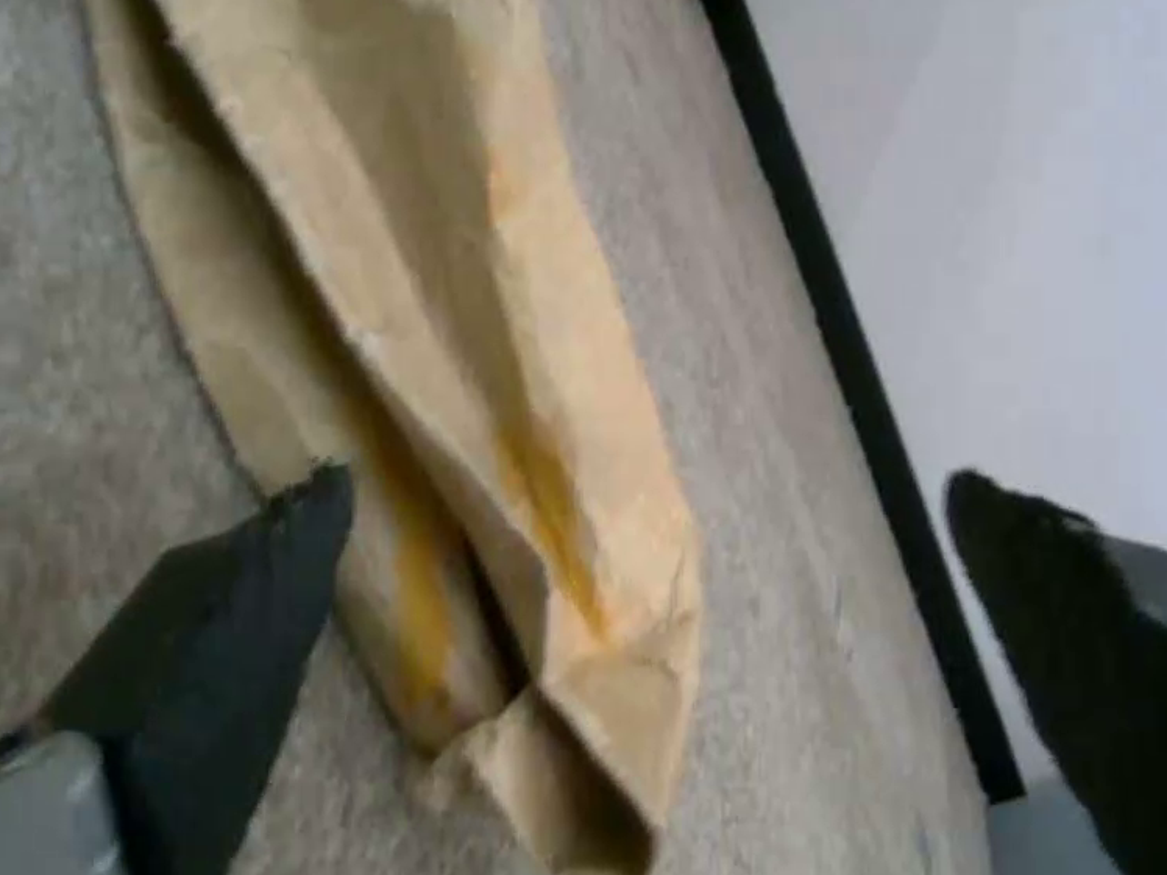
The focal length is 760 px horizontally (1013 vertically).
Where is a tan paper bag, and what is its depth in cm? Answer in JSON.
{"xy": [373, 244], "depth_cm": 17.3}
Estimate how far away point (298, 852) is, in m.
0.15
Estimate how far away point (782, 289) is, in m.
0.78
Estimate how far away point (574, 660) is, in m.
0.17
